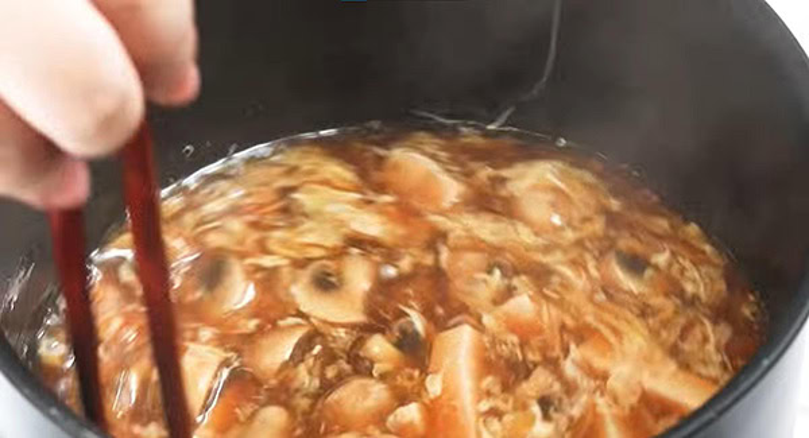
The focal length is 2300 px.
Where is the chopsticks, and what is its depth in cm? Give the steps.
Position in the image: (78, 306)
Opposite edges: (62, 212), (103, 427)
Size in the image = sqrt((103 - 62)**2 + (427 - 212)**2) = 219 px
Real size ~ 5.8 cm
Depth = focal length * real size / size in the image = 2300 * 5.8 / 219 = 60.9 cm
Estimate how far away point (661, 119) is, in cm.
86.0
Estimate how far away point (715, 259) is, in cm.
85.1
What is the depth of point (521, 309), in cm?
81.6
